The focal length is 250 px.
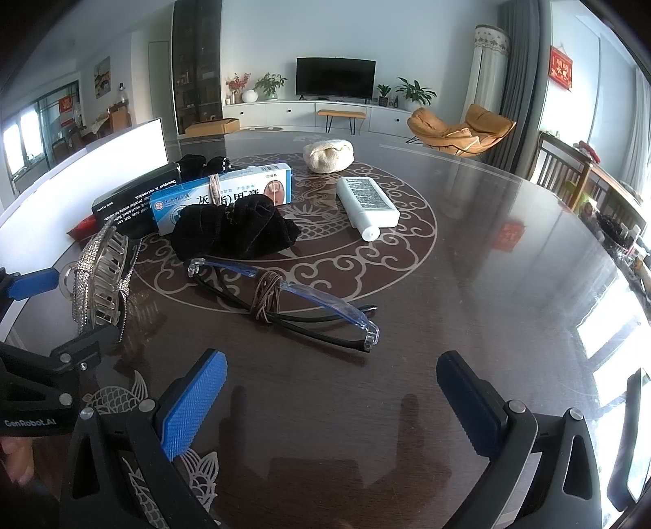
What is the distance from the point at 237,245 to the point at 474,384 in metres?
0.16

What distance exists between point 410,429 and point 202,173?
260mm

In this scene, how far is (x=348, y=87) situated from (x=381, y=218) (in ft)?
8.98

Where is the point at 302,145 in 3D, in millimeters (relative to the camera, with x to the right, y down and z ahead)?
(-49, -236, 401)

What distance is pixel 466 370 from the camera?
3.15 inches

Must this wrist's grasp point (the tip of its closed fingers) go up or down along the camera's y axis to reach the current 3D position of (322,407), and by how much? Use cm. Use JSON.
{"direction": "down", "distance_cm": 2.5}

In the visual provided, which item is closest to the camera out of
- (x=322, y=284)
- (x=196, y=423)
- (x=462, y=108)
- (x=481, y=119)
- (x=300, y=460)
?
(x=196, y=423)

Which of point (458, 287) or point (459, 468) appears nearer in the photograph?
point (459, 468)

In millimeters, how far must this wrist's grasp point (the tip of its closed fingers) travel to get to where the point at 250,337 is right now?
46

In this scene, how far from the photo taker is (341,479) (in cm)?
8.1

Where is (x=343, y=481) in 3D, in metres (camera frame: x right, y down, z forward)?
(0.006, 0.087, 0.081)

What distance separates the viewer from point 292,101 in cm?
214.8

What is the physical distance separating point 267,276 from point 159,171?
0.553ft

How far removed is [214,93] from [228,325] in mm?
3299

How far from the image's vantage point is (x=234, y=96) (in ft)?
7.32

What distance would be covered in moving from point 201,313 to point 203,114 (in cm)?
337.8

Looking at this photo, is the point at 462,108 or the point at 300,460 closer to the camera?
the point at 300,460

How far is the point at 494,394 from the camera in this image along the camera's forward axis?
64 millimetres

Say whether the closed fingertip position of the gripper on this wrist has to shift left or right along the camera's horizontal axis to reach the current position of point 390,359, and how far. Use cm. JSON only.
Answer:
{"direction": "right", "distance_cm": 3.1}

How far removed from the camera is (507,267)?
19.0 cm

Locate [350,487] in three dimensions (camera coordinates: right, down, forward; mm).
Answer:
(9, 90, 79)

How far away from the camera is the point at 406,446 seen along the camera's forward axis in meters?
0.09

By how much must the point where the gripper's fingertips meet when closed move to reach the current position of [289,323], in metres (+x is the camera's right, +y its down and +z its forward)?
(-0.023, -0.011, 0.005)

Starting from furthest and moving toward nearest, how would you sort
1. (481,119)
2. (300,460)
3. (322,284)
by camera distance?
(481,119) → (322,284) → (300,460)

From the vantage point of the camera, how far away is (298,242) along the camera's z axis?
0.633ft

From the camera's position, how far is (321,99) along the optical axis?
7.319 feet

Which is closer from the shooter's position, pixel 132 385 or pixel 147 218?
pixel 132 385
